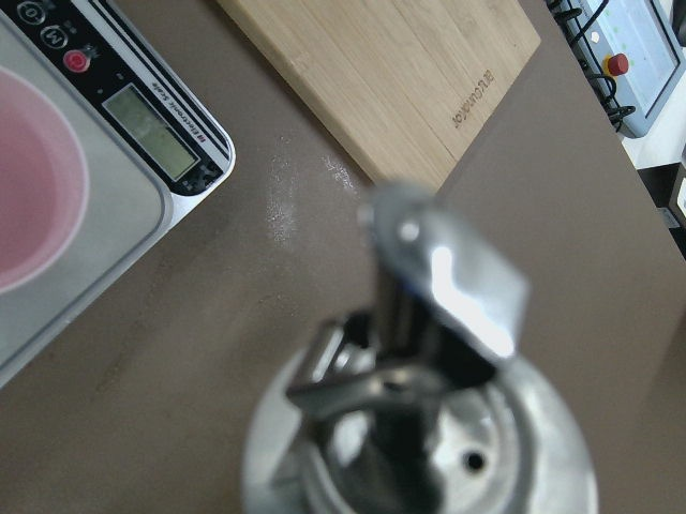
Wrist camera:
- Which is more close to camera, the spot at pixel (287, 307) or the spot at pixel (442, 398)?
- the spot at pixel (442, 398)
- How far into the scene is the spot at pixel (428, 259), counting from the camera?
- 17.8 centimetres
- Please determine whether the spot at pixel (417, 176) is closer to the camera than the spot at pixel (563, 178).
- yes
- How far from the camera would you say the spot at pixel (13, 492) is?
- 25.3 centimetres
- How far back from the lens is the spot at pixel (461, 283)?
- 17.8 centimetres
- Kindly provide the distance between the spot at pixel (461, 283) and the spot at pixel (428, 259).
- 1.5 centimetres
